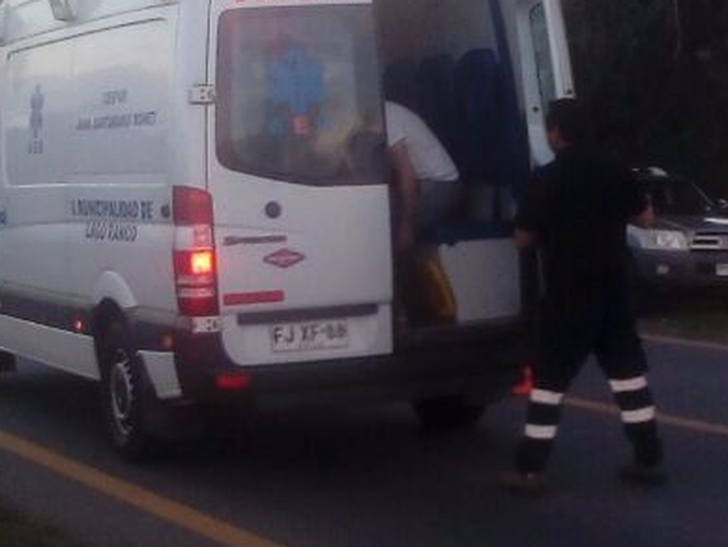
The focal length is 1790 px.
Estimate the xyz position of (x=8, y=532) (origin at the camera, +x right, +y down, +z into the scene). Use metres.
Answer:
(-1.55, 1.13, 7.91)

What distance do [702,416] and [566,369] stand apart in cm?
252

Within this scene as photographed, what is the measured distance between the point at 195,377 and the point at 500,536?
1.67 metres

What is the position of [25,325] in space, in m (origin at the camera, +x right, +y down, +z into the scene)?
(-2.09, 0.32, 11.11)

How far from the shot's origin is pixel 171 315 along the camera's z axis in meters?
8.63

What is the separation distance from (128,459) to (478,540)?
8.54ft

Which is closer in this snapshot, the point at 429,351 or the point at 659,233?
the point at 429,351

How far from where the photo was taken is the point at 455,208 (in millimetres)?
9507

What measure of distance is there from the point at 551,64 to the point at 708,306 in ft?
31.2

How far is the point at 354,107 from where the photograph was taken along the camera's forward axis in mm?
8778

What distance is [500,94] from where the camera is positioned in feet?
30.7

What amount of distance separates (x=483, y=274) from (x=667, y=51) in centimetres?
1607

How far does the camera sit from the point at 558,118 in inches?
333

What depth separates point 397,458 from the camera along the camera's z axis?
9.79 metres

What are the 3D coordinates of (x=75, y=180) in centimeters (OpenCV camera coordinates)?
(-161, -52, 1007)

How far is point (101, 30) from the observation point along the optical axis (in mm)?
9718

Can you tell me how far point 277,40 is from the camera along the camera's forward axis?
862 centimetres

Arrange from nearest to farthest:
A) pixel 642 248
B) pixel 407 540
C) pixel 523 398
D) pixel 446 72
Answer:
pixel 407 540 < pixel 446 72 < pixel 523 398 < pixel 642 248

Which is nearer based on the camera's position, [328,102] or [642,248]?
[328,102]

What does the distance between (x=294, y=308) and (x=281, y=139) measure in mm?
818

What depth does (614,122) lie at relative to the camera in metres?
24.7

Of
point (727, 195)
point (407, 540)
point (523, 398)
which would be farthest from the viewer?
point (727, 195)

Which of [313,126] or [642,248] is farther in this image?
[642,248]
